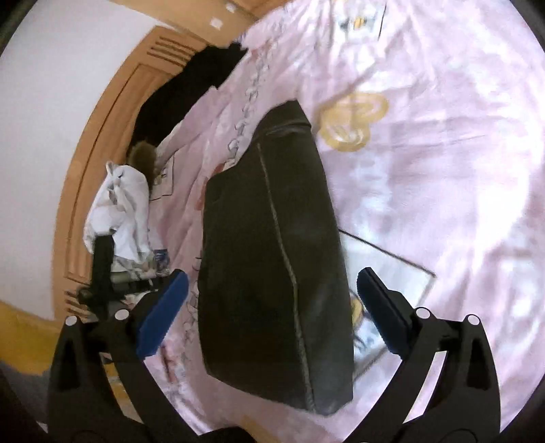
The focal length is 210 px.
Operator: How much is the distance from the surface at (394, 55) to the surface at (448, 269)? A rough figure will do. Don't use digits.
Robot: thirty-three centimetres
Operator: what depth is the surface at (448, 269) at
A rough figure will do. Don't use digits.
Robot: fourteen centimetres
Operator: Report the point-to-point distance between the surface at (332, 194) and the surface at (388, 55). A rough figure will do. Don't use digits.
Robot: twenty-seven centimetres
